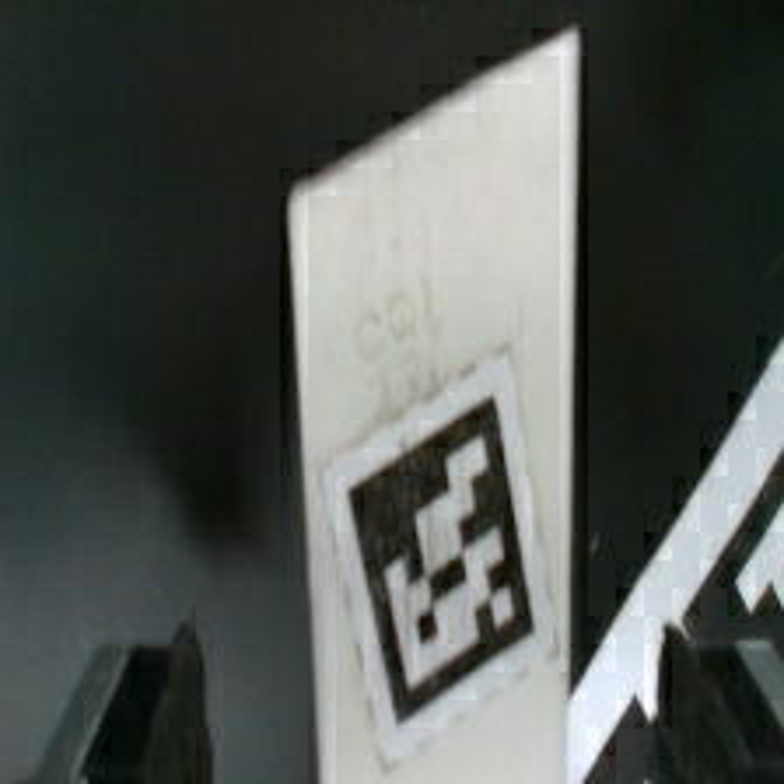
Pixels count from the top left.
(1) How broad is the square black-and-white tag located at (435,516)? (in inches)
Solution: roughly 1.0 inches
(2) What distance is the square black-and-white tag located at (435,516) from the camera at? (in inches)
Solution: It's roughly 2.8 inches from the lens.
